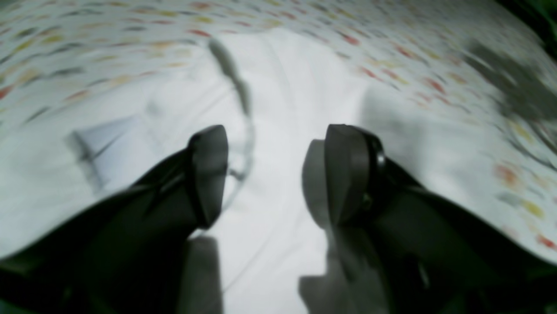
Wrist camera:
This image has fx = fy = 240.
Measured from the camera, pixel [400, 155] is 16 cm away.
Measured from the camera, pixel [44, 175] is 11 cm away.
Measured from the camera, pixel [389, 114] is 18 cm away.
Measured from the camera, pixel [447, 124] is 19 cm away.
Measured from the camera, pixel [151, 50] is 18 cm away.
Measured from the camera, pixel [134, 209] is 6 cm away.
